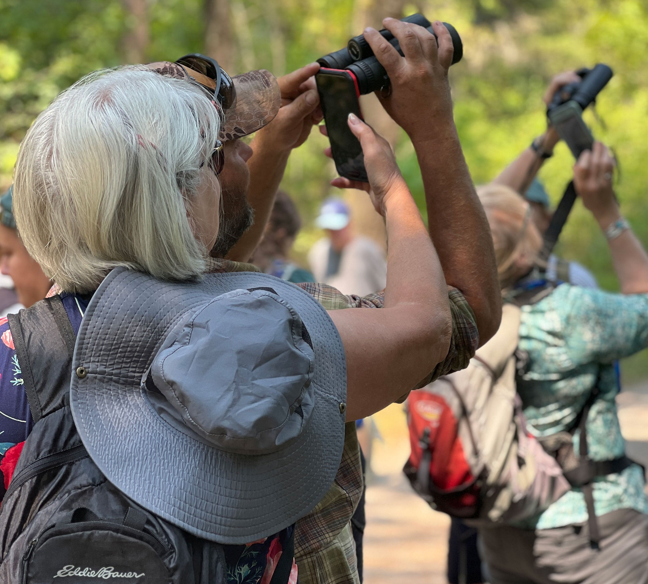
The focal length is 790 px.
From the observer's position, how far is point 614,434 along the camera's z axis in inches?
113

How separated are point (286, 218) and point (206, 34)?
30.1ft

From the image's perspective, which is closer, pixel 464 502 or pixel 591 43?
pixel 464 502

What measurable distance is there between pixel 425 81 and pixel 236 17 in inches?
834

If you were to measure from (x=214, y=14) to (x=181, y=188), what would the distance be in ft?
40.6

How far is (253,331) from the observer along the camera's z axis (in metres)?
1.16

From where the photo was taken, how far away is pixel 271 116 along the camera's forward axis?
167 centimetres

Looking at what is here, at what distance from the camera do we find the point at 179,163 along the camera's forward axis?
51.9 inches

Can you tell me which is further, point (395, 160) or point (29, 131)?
point (395, 160)

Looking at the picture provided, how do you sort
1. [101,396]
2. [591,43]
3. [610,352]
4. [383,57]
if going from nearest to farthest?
[101,396], [383,57], [610,352], [591,43]

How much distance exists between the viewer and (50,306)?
1324 mm

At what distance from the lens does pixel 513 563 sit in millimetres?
2977

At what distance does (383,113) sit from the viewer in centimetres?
896

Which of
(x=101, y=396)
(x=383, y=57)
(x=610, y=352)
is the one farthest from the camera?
(x=610, y=352)

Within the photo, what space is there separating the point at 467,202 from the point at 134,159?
80 centimetres

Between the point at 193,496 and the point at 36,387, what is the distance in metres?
0.31

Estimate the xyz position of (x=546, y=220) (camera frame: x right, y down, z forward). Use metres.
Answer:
(1.38, -0.44, 4.89)

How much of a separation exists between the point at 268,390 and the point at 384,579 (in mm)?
4327

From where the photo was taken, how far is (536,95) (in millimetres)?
22686

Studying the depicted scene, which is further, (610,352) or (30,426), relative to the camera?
(610,352)

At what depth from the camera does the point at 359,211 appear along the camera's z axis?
960 centimetres

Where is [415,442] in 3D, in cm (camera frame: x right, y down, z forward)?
(34, 55, 291)

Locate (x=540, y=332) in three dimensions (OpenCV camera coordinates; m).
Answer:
(0.77, 0.14, 2.80)
